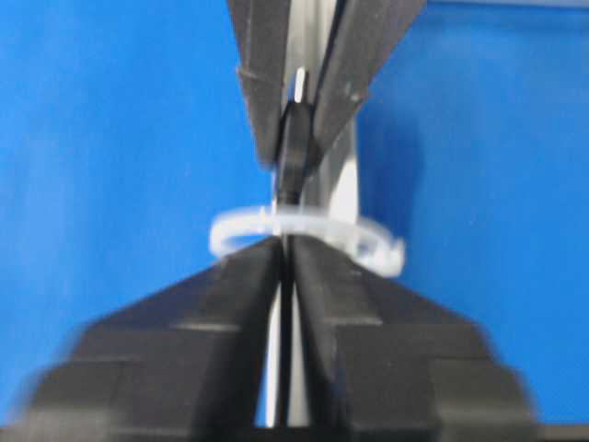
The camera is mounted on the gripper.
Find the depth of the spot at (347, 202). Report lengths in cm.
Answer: About 19.6 cm.
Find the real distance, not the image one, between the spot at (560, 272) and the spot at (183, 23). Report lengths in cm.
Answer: It's about 18.6 cm.
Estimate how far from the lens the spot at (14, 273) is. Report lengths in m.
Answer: Somewhere near 0.219 m.
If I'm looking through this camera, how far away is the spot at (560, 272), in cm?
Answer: Somewhere near 22.1 cm.
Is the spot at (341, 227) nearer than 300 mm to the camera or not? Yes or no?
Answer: Yes
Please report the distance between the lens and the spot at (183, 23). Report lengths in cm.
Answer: It's 26.3 cm away.
